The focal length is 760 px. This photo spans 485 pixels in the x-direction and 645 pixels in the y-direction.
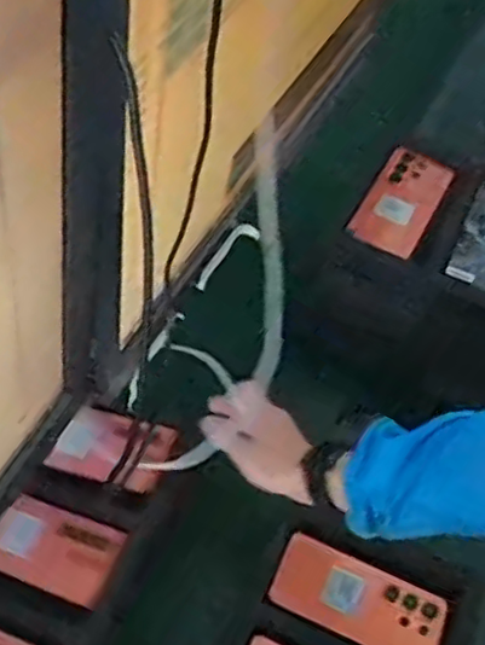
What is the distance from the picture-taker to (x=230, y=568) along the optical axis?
0.752m

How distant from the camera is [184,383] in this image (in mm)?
749

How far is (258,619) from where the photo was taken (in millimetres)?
731

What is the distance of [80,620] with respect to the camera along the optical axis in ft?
2.293

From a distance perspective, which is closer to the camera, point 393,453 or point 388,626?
point 393,453

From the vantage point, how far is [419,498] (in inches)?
21.92

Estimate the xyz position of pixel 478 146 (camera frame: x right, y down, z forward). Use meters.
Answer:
(0.318, -0.238, 1.036)

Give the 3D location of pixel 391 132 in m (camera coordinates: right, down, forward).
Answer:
(0.212, -0.272, 1.092)

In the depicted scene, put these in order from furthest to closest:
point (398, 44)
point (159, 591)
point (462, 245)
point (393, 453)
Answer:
1. point (398, 44)
2. point (462, 245)
3. point (159, 591)
4. point (393, 453)

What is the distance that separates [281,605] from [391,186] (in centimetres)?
46.0

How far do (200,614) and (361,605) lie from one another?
0.516 feet

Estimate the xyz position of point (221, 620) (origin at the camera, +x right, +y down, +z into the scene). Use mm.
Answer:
(-20, 285, 726)

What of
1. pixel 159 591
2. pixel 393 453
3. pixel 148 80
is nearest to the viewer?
pixel 148 80

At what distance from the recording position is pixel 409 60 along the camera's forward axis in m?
0.994

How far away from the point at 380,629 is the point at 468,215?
17.31 inches

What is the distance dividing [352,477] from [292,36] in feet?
1.736

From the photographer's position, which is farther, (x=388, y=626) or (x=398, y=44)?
(x=398, y=44)

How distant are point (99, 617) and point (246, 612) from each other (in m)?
0.139

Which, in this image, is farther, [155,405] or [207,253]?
[155,405]

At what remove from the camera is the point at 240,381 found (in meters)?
0.734

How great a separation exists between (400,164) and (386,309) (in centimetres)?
18.1

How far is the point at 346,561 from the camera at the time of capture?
76.7 cm

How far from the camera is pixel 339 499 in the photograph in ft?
2.090
